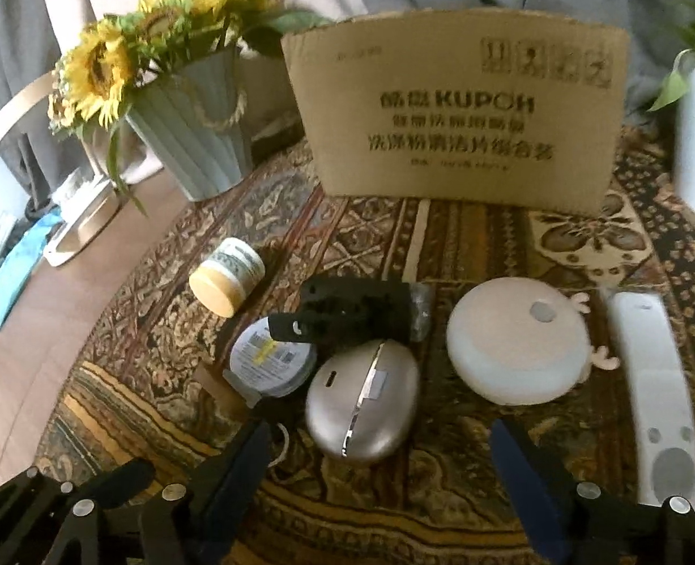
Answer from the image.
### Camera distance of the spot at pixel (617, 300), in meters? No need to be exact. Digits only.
0.15

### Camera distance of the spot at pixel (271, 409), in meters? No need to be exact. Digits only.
0.16

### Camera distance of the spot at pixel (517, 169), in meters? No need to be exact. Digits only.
0.21

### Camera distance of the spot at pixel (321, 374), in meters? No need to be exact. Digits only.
0.15

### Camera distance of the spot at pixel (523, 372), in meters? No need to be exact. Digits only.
0.13

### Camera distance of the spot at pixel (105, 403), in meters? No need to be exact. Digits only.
0.20

